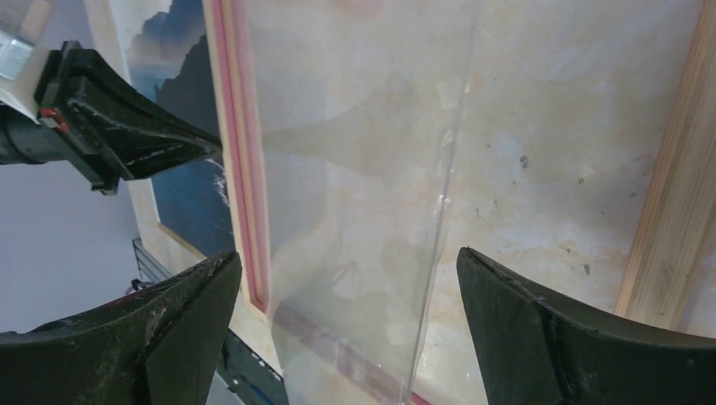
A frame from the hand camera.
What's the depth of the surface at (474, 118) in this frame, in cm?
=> Approximately 18.4 centimeters
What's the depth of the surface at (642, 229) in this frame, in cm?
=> Approximately 14.6 centimeters
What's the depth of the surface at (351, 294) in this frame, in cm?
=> Approximately 29.4 centimeters
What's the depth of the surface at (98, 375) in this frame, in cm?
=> Approximately 6.6 centimeters
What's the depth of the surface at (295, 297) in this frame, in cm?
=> Approximately 35.8 centimeters
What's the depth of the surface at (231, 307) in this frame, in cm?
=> Approximately 13.5 centimeters
